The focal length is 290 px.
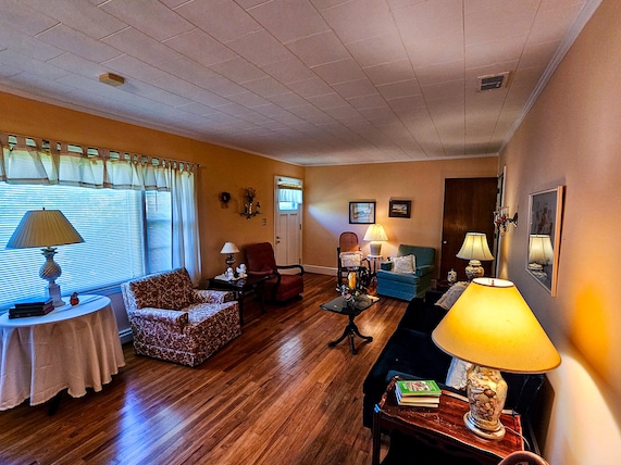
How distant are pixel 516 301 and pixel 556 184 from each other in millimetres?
1001

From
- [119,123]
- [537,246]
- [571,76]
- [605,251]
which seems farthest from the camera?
[119,123]

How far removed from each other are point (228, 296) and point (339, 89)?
2661 millimetres

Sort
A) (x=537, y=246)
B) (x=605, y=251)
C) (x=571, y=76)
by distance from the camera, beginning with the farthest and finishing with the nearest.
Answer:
1. (x=537, y=246)
2. (x=571, y=76)
3. (x=605, y=251)

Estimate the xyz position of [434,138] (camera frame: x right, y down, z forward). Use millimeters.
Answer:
(1779, -1332, 4106)

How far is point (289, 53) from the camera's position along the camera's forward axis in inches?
75.3

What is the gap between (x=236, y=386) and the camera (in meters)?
2.66

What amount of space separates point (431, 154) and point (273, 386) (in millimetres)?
4663

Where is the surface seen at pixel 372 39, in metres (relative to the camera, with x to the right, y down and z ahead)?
(0.37, -1.13, 1.73)

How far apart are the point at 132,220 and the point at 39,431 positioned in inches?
82.6

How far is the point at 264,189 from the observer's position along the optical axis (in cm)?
564

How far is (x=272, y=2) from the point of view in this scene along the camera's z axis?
4.70 ft

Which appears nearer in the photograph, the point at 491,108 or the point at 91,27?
the point at 91,27

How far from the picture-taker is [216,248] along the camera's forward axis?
4636 millimetres

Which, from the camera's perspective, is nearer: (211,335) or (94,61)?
(94,61)

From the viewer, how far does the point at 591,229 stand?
1197 mm

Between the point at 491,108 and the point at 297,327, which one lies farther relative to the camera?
the point at 297,327

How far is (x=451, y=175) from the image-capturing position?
18.0ft

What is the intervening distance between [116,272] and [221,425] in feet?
7.27

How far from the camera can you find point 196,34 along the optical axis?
1.72 metres

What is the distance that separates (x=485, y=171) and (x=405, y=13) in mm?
4672

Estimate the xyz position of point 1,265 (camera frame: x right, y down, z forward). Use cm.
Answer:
(-262, 29, 264)

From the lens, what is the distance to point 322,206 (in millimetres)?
6882
